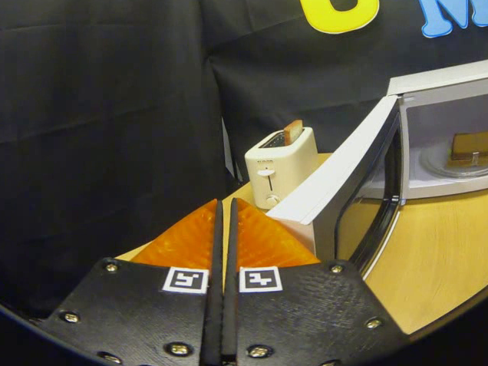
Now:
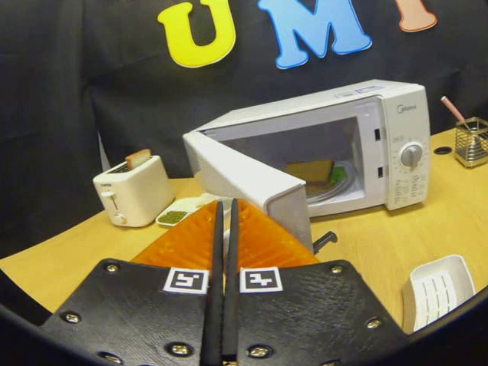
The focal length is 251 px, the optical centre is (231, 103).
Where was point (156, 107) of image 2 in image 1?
[293, 77]
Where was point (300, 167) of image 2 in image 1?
[468, 139]
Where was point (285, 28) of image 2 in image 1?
out of view
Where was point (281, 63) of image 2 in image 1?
[427, 31]
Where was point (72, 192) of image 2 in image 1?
[194, 171]
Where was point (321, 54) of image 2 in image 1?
[463, 24]
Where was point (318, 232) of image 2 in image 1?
[485, 207]
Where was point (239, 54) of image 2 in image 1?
[382, 22]
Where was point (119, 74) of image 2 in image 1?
[247, 43]
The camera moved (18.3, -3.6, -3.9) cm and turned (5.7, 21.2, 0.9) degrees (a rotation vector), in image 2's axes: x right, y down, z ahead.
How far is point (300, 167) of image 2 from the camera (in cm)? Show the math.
In image 1: (468, 139)
Lens distortion: too large to triangulate
Depth by eye ≈ 54.3 cm
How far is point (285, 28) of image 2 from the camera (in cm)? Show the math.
In image 1: out of view, so can't triangulate
Depth by eye ≈ 80.1 cm
